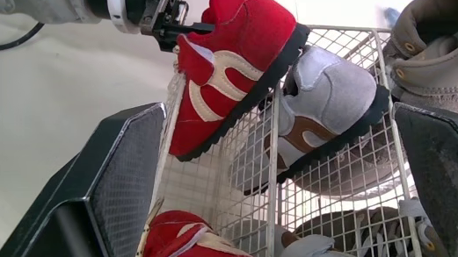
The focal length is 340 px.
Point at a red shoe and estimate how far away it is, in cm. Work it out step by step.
Location: (230, 65)
Edges: (177, 43), (257, 103)
Apparent size = √((257 − 177)² + (103 − 43)²) = 100 px
Actual size ≈ 7.0 cm
Depth = focal length × actual size ÷ apparent size = 340 × 7.0 ÷ 100 = 23.8 cm
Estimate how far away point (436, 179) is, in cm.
8.1
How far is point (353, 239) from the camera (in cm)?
24.2
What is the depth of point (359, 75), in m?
0.22
